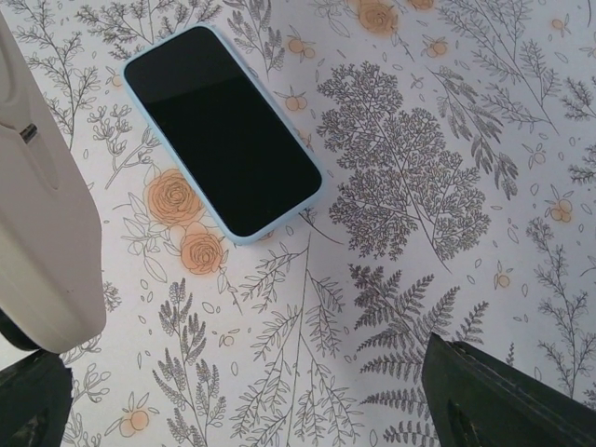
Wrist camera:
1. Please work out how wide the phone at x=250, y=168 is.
around 0.076 m
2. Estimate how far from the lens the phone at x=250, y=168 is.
around 0.256 m
